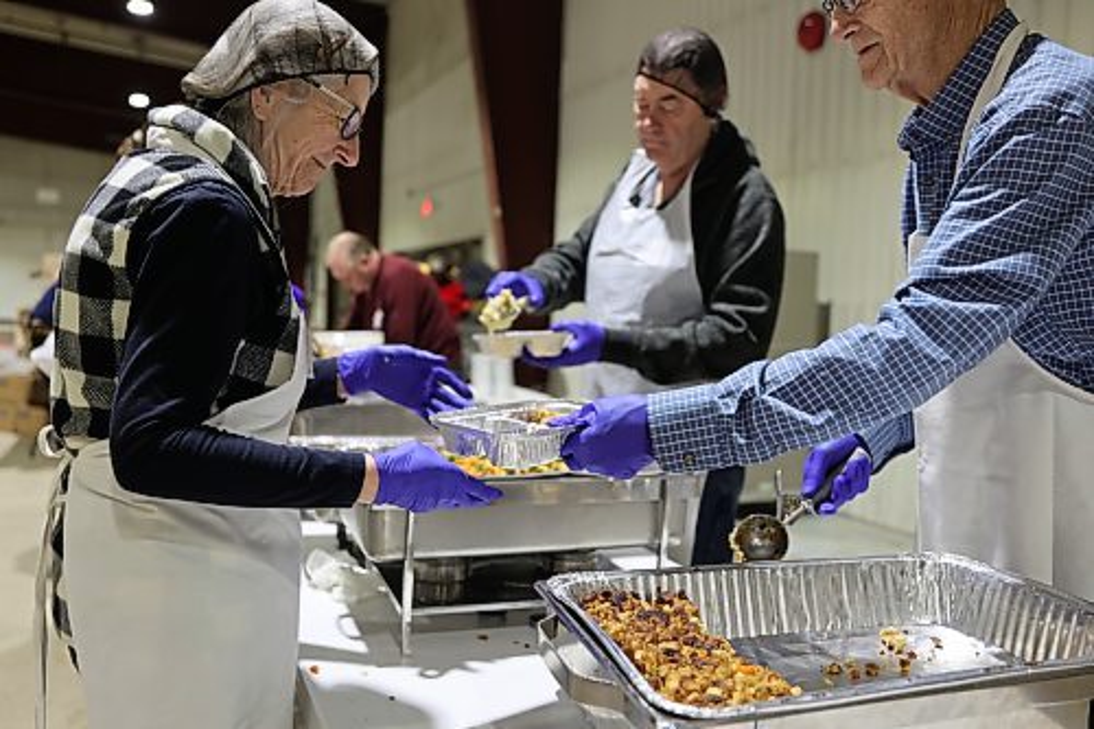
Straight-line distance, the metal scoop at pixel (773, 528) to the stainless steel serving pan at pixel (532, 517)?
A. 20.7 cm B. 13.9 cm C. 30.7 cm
C. 30.7 cm

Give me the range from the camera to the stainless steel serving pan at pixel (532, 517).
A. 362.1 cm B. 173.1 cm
B. 173.1 cm

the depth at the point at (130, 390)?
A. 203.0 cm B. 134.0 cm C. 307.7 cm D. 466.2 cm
B. 134.0 cm

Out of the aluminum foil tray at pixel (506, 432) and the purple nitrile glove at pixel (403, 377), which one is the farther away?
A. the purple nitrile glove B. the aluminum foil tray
A. the purple nitrile glove

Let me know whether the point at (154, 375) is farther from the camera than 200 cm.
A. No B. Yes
A. No

